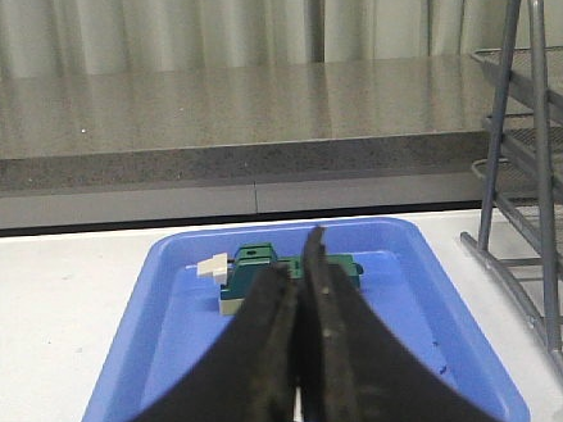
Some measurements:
**Question:** Camera-to-pixel x=85, y=175 range (centimeters)?
**Answer:** 72.4

**Question:** Is pixel x=44, y=78 or is pixel x=441, y=195 the farther one from the camera?
**Answer:** pixel x=44, y=78

**Question:** At what distance from the camera does pixel x=502, y=131 appear (centimeters)?
**Answer:** 52.9

**Question:** camera to pixel x=248, y=196 distance pls
Answer in centimeters.
**Answer:** 74.1

**Question:** How far does pixel x=77, y=196 lie from the point of view of this shot (centimeters)?
**Answer:** 73.7

**Question:** How far is pixel x=271, y=173 from me, looking through this camera (centimeters)?
**Answer:** 72.8

